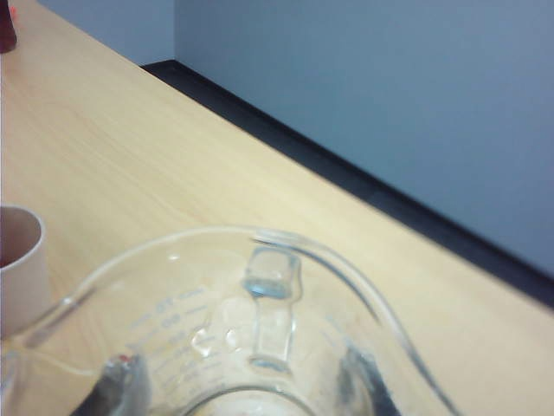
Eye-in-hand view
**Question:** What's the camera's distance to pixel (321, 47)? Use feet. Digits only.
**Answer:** 5.8

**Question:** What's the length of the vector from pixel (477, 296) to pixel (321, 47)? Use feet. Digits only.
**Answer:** 5.1

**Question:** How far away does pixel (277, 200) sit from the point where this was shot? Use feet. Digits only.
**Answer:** 1.7

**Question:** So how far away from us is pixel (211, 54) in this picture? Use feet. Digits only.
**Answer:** 7.6

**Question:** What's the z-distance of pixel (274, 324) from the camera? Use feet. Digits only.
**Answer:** 1.3

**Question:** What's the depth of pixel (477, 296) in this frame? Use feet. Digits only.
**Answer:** 1.5

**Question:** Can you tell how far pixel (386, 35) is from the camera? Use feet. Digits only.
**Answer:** 5.0

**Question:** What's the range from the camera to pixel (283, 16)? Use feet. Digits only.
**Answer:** 6.1

